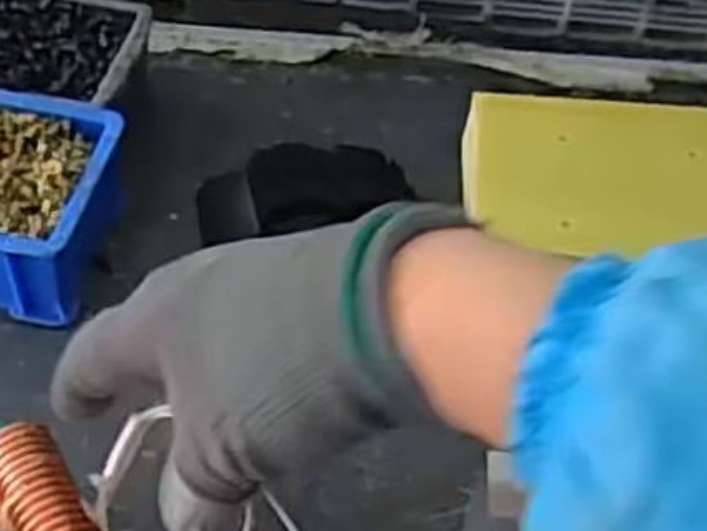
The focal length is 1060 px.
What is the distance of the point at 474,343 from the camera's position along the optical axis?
0.246m

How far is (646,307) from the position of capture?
0.226 m

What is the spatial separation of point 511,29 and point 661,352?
1.748 feet

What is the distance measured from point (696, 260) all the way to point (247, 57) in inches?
18.54

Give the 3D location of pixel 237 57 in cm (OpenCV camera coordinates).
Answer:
(-7.4, -13.0, 66.4)

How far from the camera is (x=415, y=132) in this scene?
614 millimetres

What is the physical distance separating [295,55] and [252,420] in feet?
1.398

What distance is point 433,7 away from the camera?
28.31 inches

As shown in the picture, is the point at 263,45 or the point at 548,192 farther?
the point at 263,45

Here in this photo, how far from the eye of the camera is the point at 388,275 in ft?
0.855

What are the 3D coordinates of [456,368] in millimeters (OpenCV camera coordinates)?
(24, 24, 248)

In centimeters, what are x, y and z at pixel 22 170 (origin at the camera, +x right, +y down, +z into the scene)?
(-15.6, -4.4, 49.0)

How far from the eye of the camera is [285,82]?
648 millimetres

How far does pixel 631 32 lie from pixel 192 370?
51.1cm

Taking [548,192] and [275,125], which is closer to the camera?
[548,192]

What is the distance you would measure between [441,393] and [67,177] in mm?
291

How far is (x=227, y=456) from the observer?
291 mm

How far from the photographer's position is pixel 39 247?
45.9 centimetres

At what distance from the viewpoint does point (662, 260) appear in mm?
239

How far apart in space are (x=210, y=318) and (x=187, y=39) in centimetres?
42.1
